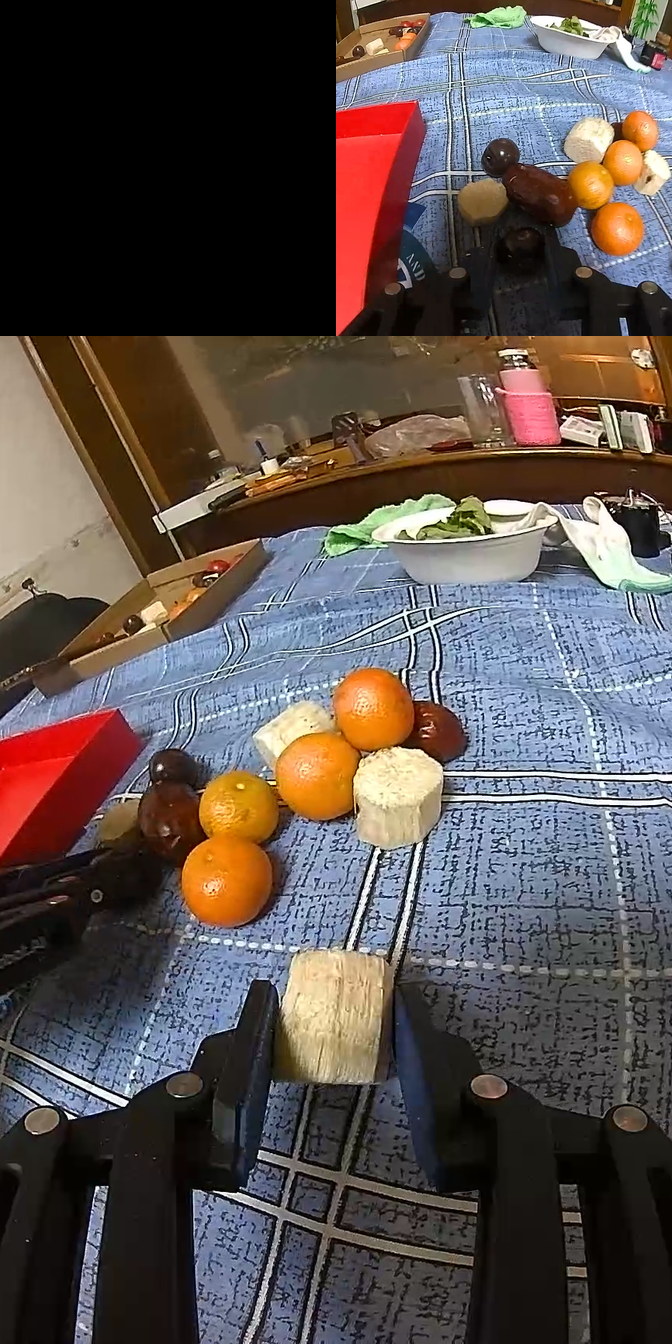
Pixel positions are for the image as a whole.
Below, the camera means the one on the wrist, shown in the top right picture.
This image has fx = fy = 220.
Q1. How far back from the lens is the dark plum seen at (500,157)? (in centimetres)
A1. 14.3cm

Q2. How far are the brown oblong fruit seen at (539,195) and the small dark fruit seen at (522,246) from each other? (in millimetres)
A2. 32mm

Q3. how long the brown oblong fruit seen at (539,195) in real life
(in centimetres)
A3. 5.0cm

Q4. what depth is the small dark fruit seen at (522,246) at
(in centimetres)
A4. 10.6cm

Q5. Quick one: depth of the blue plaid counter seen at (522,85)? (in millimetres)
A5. 239mm

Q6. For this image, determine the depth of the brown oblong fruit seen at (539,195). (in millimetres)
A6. 124mm

